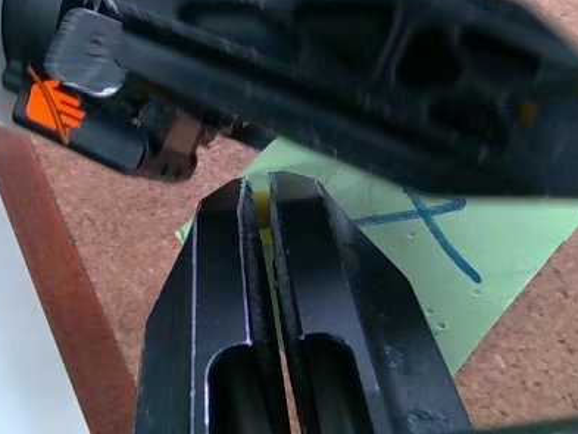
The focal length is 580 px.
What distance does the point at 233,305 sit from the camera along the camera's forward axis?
69 mm

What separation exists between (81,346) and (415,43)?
15.7 centimetres

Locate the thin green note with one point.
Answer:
[484,262]

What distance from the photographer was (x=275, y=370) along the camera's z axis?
68 mm

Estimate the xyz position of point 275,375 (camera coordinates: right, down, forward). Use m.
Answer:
(-0.002, 0.018, 0.068)

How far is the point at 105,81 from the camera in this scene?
85mm

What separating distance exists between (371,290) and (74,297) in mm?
150

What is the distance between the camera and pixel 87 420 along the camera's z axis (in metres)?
0.180

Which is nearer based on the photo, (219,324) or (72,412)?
(219,324)

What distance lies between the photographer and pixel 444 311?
0.122m

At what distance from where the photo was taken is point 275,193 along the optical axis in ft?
0.281

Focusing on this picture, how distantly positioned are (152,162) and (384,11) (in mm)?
45

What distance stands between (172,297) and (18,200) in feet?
0.538

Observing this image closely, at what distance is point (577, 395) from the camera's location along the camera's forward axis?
7.91 inches

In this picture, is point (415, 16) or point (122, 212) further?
point (122, 212)

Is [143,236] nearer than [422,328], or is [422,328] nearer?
[422,328]

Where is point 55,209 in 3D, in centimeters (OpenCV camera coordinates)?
(-8.8, -0.3, 20.9)

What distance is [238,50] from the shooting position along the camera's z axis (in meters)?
0.079
